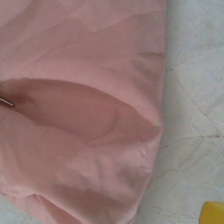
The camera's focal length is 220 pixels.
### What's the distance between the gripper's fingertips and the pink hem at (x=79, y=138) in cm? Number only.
6.8

